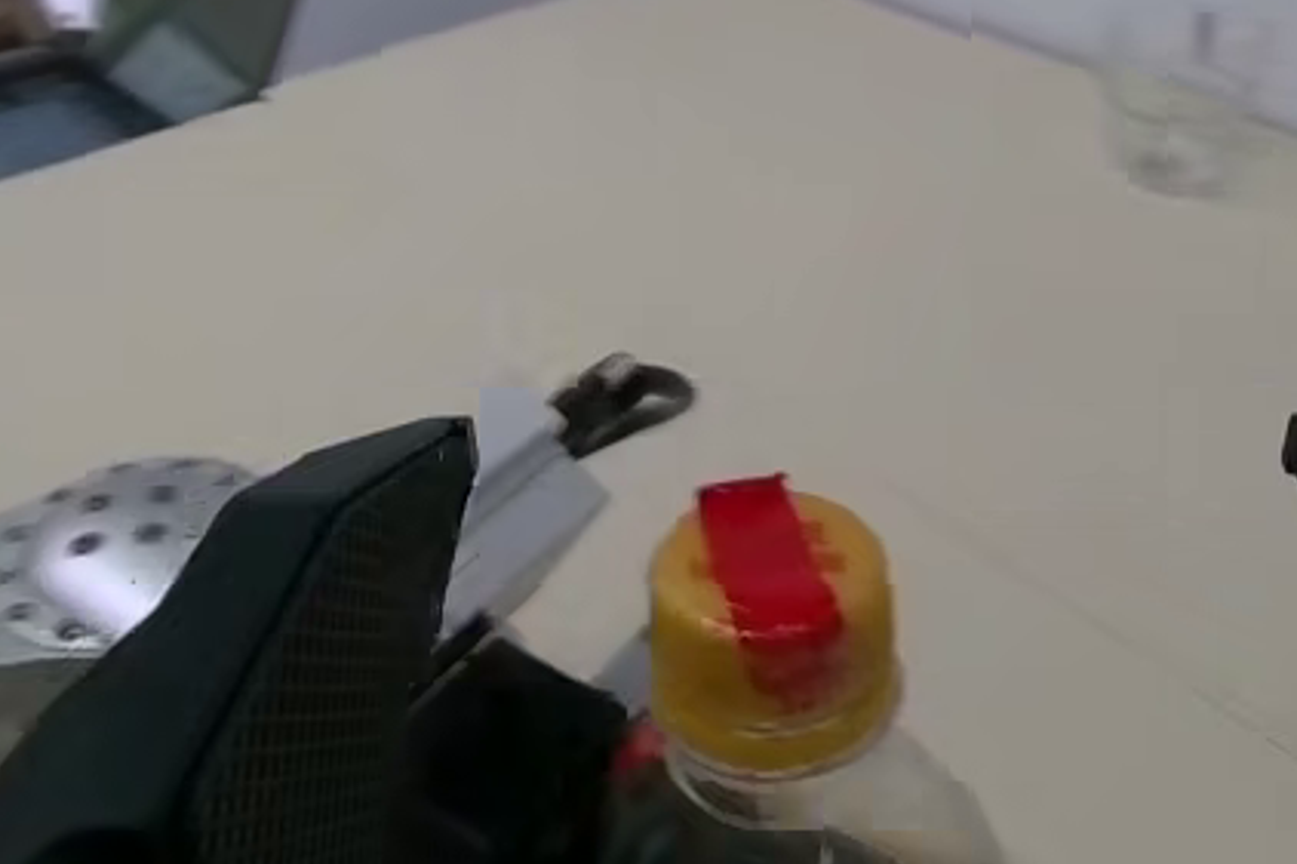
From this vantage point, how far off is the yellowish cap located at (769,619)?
The camera is 122 mm from the yellowish cap located at (769,619).
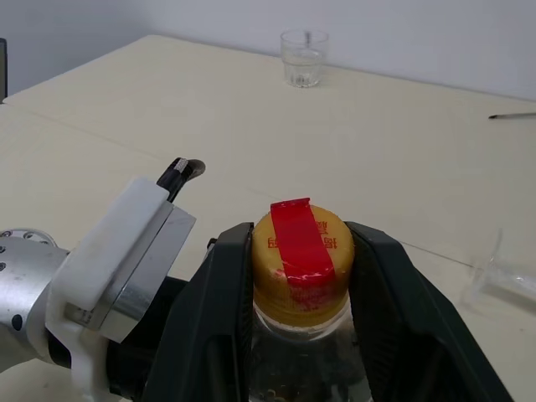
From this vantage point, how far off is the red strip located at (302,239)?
The camera is 83 mm from the red strip located at (302,239).
